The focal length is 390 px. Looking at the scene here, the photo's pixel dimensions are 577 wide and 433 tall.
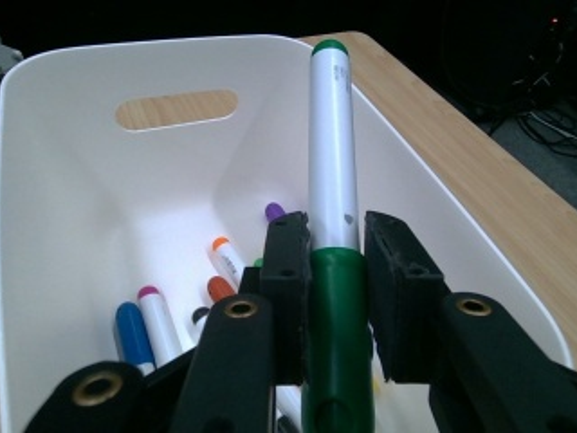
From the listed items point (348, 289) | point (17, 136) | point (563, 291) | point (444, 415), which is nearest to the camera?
point (444, 415)

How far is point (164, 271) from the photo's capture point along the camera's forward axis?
29.8cm

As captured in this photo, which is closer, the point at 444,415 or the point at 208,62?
the point at 444,415

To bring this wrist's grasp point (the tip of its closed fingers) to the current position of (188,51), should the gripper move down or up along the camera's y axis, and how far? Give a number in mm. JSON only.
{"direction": "up", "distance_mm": 108}

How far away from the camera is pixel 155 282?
29.2 centimetres

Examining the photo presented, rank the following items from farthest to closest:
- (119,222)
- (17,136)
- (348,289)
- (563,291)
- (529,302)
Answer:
(563,291), (119,222), (17,136), (529,302), (348,289)

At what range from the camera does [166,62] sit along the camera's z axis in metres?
0.241

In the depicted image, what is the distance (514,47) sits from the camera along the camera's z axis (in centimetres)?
138.0

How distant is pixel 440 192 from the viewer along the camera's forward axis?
18.7 centimetres

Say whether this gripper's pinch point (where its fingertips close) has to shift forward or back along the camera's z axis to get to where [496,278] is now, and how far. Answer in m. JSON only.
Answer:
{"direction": "forward", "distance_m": 0.054}

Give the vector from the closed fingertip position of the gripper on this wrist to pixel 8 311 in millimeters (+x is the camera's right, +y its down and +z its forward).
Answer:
(-102, 24, 15)

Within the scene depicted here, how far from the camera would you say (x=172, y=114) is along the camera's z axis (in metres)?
0.426

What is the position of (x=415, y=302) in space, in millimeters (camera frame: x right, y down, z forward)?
(23, 16, 71)

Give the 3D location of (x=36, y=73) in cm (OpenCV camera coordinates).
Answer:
(-13.0, -7.4, 20.7)

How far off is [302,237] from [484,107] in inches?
68.67

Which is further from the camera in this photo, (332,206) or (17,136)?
(17,136)

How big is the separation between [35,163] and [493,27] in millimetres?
1580

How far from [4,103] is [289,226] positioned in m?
0.166

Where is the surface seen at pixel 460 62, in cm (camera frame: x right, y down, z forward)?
(66.5, -59.5, 148.3)

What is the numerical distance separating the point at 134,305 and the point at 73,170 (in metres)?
0.096

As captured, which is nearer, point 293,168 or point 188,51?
point 188,51

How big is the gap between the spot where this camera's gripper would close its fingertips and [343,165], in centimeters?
2.2

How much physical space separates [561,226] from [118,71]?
42.2 centimetres

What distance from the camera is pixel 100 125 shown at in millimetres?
252

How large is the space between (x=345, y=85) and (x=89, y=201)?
0.690 feet

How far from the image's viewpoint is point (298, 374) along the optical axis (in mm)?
74

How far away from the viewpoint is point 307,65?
0.857ft
